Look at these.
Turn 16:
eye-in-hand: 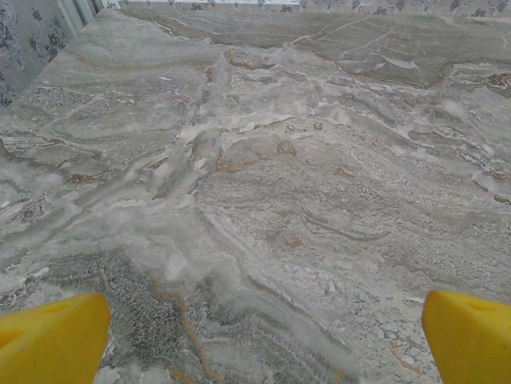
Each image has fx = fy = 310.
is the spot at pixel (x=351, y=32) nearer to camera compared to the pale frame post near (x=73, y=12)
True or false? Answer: True
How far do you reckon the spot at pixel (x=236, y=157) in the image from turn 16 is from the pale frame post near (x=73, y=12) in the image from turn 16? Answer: About 347 mm
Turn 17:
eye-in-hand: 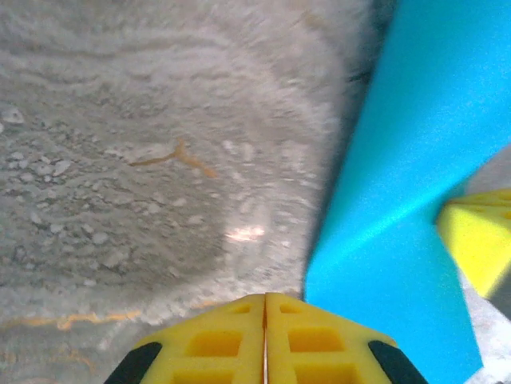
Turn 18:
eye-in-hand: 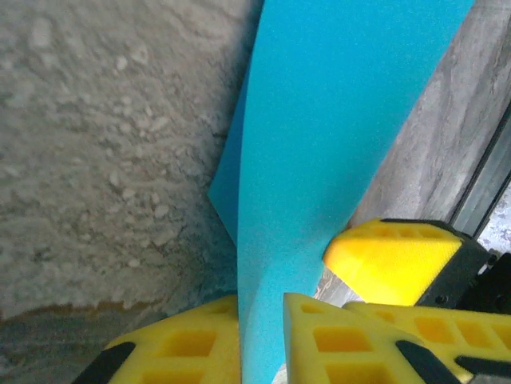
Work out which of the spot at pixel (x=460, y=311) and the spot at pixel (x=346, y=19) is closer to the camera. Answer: The spot at pixel (x=346, y=19)
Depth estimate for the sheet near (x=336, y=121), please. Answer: About 101 mm
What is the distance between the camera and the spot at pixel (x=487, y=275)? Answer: About 150 mm
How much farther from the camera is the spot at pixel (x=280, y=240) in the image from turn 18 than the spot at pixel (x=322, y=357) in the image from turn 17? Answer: 50 mm
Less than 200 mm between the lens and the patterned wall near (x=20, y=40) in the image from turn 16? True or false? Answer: False
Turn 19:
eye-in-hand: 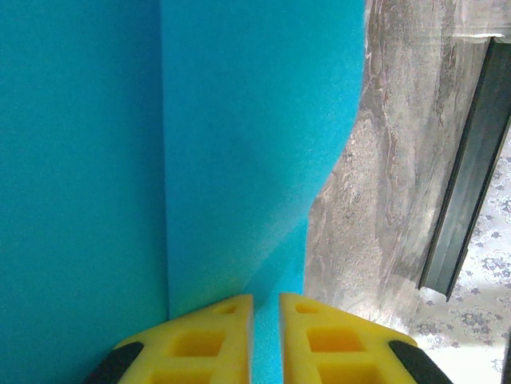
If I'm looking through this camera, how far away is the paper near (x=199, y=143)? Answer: About 65 mm
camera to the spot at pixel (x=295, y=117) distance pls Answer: About 89 mm
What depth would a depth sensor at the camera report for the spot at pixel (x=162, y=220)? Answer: About 63 mm
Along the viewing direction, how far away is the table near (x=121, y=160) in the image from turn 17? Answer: About 72 mm
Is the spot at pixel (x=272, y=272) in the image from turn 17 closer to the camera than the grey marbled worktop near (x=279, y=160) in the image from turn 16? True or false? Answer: True
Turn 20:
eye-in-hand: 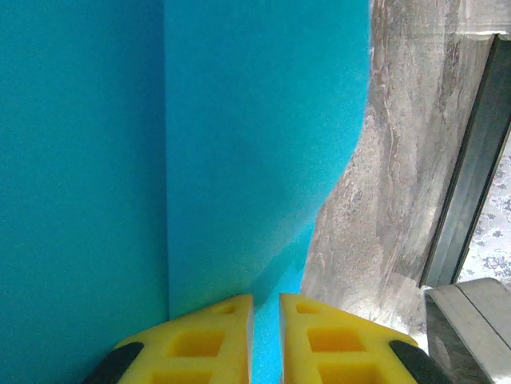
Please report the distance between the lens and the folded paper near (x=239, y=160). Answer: About 76 mm
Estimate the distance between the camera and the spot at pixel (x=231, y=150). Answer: About 73 mm
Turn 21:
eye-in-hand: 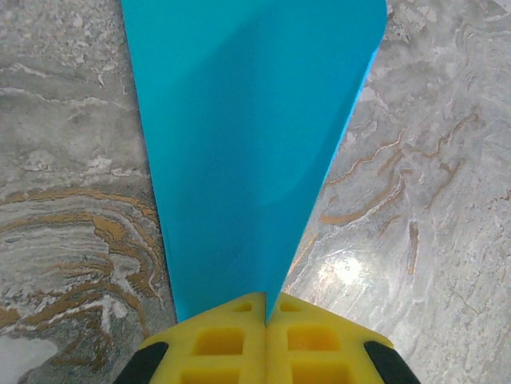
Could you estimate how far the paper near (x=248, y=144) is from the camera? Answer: About 115 mm
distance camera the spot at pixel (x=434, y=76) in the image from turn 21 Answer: About 178 mm
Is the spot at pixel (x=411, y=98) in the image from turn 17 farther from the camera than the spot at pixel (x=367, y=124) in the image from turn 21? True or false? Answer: False
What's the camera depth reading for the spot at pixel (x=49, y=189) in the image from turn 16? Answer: About 206 mm
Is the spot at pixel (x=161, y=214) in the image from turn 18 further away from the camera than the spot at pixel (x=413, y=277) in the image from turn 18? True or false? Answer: False
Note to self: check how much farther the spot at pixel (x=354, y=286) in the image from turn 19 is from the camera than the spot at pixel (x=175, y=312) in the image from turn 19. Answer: About 124 mm
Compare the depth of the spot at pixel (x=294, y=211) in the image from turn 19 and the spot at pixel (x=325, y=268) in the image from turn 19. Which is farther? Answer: The spot at pixel (x=325, y=268) in the image from turn 19
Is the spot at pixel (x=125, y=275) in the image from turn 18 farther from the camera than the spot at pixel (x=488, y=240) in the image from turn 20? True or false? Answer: False
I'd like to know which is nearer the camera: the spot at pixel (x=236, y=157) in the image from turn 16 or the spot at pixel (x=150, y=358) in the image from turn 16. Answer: The spot at pixel (x=150, y=358) in the image from turn 16
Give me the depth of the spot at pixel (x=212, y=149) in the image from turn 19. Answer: About 68 mm
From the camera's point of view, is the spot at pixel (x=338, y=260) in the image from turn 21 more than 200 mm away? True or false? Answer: False
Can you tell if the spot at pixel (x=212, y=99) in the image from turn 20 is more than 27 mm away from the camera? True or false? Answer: True
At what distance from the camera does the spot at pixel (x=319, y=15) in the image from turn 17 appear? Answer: About 80 mm
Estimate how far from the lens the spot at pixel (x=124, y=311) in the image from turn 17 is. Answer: About 89 mm
